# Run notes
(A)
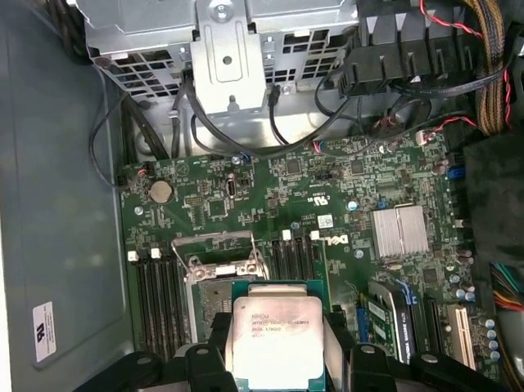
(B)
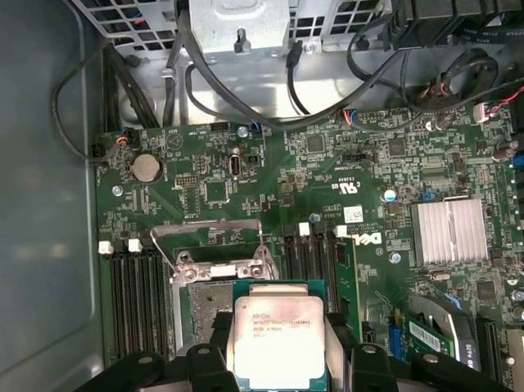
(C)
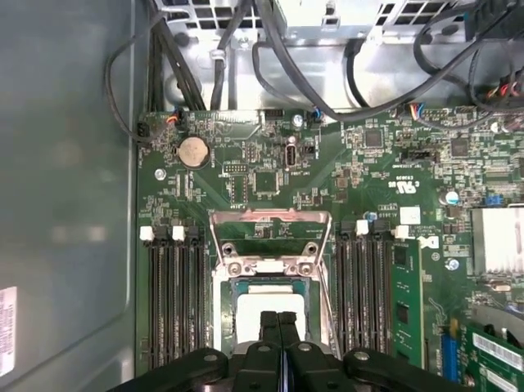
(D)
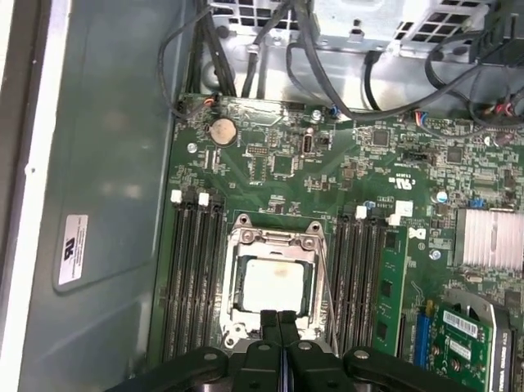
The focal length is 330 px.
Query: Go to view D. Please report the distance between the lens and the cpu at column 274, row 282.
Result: Its depth is about 24.0 centimeters.
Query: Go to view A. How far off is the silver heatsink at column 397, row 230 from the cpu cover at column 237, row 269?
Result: 14.6 centimeters or so.
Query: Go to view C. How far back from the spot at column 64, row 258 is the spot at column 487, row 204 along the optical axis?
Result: The spot at column 487, row 204 is 6.8 centimeters farther back.
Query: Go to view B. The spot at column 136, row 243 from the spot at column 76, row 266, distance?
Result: Straight line: 4.0 centimeters.
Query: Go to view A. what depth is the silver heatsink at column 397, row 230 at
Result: 28.5 centimeters, roughly.
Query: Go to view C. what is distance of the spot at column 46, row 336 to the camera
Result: That's 13.4 centimeters.
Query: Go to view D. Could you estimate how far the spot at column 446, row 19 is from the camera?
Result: I'd say 23.1 centimeters.
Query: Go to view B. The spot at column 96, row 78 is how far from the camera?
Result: Looks like 24.9 centimeters.
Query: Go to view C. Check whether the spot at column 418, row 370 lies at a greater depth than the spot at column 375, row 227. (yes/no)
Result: no
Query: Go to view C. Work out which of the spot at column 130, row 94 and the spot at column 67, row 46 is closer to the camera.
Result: the spot at column 67, row 46
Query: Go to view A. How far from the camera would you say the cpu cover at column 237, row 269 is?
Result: 29.0 centimeters.
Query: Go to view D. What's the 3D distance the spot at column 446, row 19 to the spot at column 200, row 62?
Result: Estimated: 18.9 centimeters.
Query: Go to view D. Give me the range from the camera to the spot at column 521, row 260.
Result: Estimated at 23.8 centimeters.
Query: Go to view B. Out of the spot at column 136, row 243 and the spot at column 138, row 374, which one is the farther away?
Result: The spot at column 136, row 243, it's more distant.
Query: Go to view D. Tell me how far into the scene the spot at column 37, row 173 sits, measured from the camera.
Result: I'd say 10.6 centimeters.
